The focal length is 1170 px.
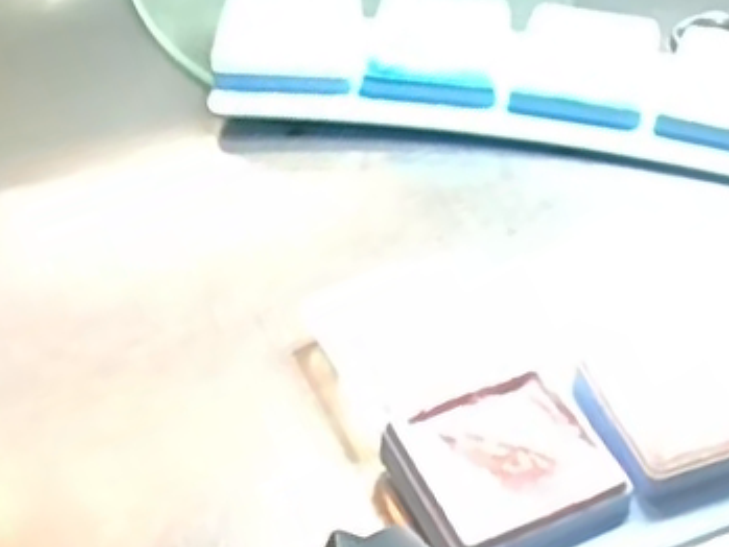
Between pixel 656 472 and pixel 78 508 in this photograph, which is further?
pixel 78 508

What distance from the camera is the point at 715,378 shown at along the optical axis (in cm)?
26.1

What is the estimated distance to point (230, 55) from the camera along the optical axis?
0.371m

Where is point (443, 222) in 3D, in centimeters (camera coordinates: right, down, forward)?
(2.3, -1.4, 33.0)

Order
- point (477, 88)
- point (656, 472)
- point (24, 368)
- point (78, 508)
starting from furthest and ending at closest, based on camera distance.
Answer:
point (477, 88)
point (24, 368)
point (78, 508)
point (656, 472)

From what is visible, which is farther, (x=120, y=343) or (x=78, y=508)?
(x=120, y=343)

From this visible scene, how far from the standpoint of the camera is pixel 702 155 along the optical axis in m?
0.338

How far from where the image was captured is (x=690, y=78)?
35.6 centimetres

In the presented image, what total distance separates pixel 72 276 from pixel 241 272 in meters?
0.044

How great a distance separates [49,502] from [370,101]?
0.158m

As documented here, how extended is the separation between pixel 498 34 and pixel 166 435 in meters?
0.174

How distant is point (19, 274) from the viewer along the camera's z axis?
0.327 meters

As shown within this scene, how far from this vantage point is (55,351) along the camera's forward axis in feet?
0.992

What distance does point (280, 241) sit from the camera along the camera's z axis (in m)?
0.327

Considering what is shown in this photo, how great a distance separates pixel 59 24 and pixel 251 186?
129mm

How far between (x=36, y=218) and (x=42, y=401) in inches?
2.91

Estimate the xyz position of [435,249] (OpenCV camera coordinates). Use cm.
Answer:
(2.0, -0.6, 32.1)

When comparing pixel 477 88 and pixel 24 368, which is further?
pixel 477 88

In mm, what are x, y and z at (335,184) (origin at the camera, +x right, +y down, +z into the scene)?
(-7, -25, 344)

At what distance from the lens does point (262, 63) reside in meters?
0.369

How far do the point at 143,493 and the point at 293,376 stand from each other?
4.5cm

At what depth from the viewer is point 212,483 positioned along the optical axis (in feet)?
0.880

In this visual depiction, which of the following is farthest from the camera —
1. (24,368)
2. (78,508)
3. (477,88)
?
(477,88)
